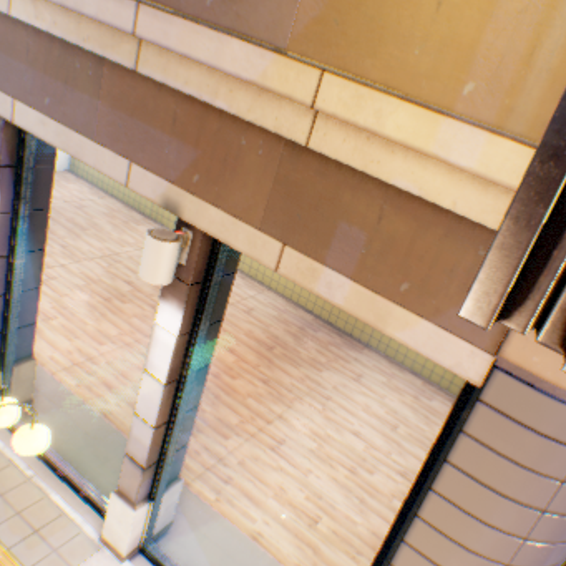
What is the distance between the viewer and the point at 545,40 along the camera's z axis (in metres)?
2.71

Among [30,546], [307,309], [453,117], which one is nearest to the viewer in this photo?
[453,117]

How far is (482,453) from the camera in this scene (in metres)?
3.56

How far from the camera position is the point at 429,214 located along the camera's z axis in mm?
3471

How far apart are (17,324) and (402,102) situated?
6.12 m

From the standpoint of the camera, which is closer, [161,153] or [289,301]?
[161,153]

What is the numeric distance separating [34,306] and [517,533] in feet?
20.9

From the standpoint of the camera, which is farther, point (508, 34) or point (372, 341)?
point (372, 341)

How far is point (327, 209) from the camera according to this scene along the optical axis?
388cm

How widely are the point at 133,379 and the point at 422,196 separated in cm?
715

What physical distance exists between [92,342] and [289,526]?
4847 mm

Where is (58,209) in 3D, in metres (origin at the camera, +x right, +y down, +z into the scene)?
(-5.87, -1.94, 14.40)

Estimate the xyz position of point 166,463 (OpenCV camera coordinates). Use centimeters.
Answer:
(-127, 201, 604)

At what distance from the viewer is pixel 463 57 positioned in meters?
2.95

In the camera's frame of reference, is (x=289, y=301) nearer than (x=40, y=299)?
No

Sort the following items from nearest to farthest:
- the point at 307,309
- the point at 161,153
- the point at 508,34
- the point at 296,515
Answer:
the point at 508,34, the point at 161,153, the point at 296,515, the point at 307,309

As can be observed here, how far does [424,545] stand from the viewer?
3.98 meters

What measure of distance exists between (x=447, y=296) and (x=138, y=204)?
1351cm

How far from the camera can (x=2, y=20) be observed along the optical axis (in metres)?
5.46

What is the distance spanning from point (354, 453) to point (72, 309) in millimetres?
5997

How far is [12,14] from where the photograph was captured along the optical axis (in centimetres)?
517

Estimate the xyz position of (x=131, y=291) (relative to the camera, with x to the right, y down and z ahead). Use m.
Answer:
(-3.24, 0.17, 11.77)

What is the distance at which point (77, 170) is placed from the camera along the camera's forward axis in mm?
16892
